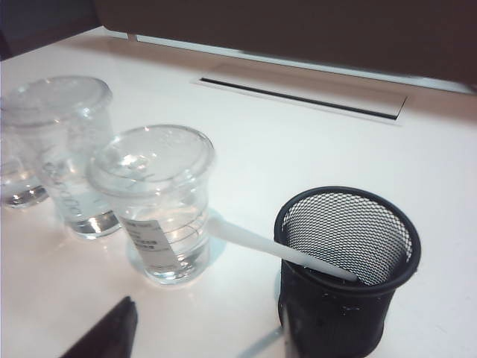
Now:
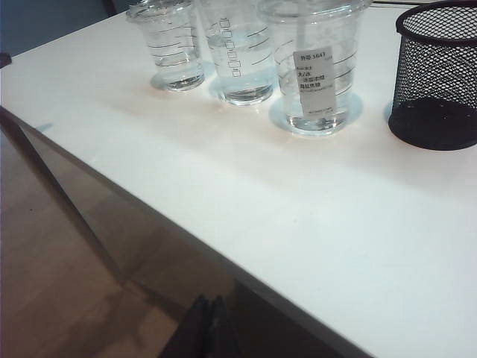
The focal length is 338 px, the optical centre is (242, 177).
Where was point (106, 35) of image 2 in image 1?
out of view
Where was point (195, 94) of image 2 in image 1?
[37, 214]
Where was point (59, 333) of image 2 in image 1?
out of view
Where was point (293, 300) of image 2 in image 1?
out of view
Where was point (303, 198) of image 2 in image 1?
out of view
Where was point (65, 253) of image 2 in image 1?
out of view
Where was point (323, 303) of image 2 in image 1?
out of view
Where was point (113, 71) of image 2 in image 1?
out of view
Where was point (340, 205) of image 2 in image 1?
out of view
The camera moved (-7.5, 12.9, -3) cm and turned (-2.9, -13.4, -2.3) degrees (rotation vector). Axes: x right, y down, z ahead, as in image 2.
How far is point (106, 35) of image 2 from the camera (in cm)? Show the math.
In image 1: out of view, so can't triangulate
Depth by eye ~ 76.5 cm
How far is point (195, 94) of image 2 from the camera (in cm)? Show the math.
In image 1: (37, 214)
Lens distortion: small
Without the rotation = (37, 214) rotated by (2.9, 13.4, 2.3) degrees = (133, 188)
Disparity in y = 188 - 94 = 94 px
Pixels from centre = 188 - 177 = 11 px
Depth = (focal length * move down - pixels from centre * move ahead) / disparity = (338 * 12.9 - 11 * (-3)) / 94 = (4360.2 - (-33)) / 94 = 4393.2 / 94 = 46.7 cm
